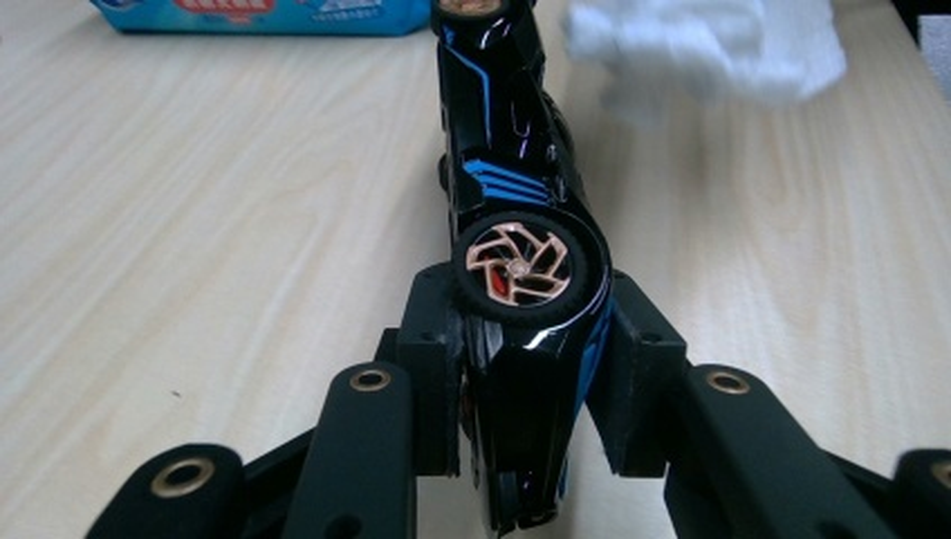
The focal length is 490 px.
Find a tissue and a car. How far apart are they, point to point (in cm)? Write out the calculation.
Tissue: pixel (748, 50), depth ≈ 11.5 cm
Car: pixel (543, 225), depth ≈ 8.5 cm
Offset in the image plane ≈ 6.9 cm
Depth offset = 11.5 - 8.5 = 3.0 cm
Total distance = √(offset in the image plane² + depth offset²) = √(6.9² + 3.0²) = 7.5 cm
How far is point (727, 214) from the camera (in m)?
0.167
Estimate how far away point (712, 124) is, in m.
0.196
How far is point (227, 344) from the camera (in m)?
0.151
